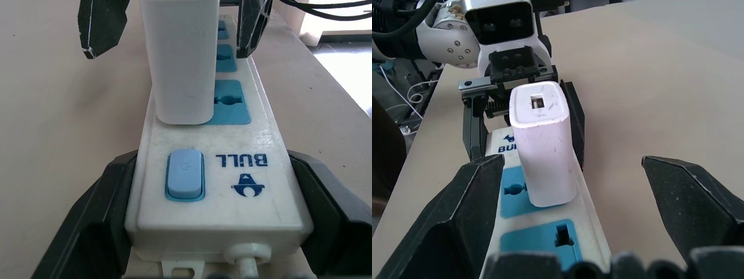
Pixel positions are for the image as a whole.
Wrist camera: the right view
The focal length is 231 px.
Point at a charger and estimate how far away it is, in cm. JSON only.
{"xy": [544, 142], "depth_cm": 9.2}
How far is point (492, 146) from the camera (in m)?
0.153
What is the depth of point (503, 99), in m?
0.171
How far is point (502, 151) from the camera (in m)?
0.147
